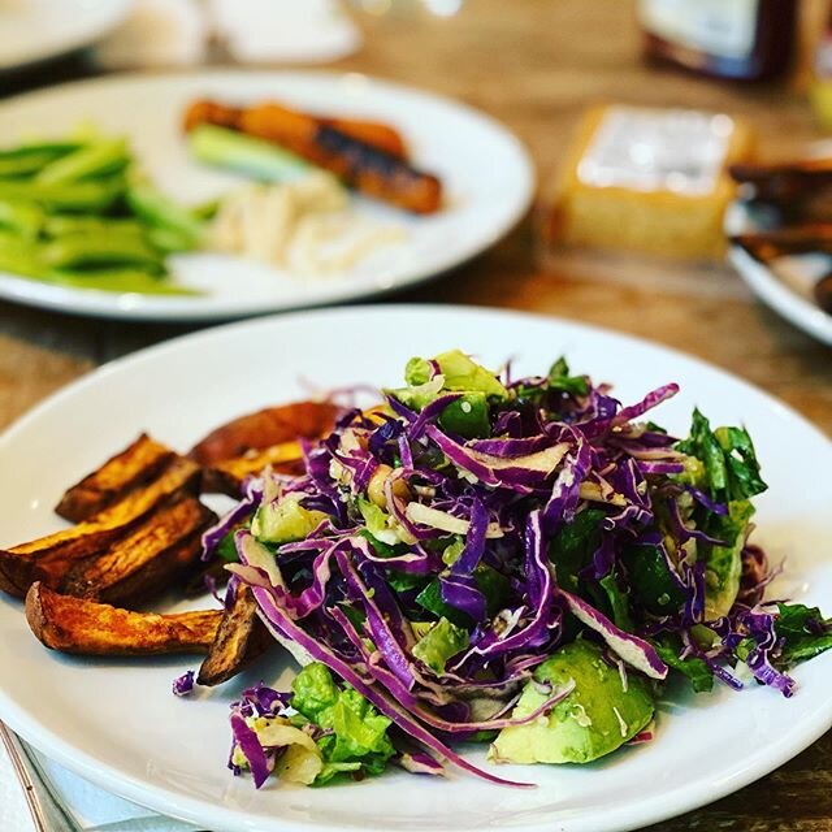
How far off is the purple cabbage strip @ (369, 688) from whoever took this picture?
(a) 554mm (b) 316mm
a
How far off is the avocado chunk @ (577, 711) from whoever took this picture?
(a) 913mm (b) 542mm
b
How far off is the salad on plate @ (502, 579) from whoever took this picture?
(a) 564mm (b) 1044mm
a
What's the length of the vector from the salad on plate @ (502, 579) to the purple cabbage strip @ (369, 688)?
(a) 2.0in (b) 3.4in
a
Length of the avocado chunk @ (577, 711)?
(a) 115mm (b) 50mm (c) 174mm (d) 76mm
b
